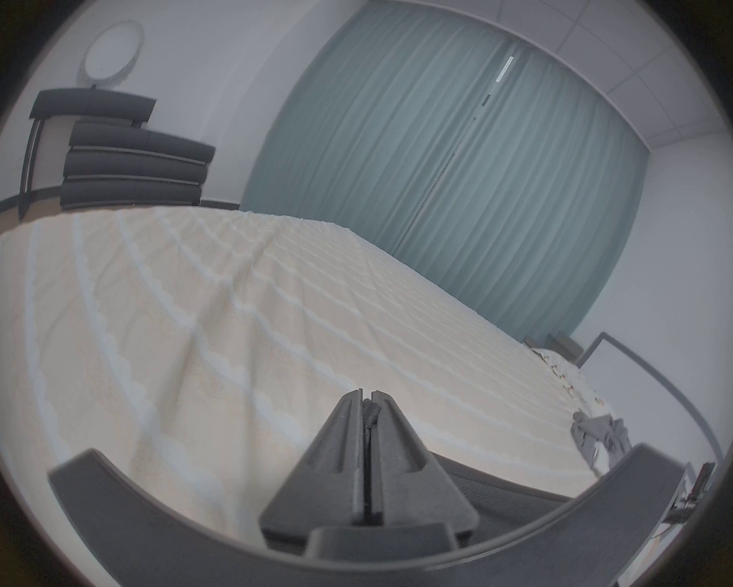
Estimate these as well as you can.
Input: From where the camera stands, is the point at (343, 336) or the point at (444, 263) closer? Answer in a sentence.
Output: Looking at the point at (343, 336) and the point at (444, 263), the camera sits closer to the point at (343, 336).
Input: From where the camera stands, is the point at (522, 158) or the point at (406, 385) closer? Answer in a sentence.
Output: Looking at the point at (522, 158) and the point at (406, 385), the camera sits closer to the point at (406, 385).
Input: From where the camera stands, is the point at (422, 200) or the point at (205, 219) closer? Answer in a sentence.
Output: Looking at the point at (422, 200) and the point at (205, 219), the camera sits closer to the point at (205, 219).
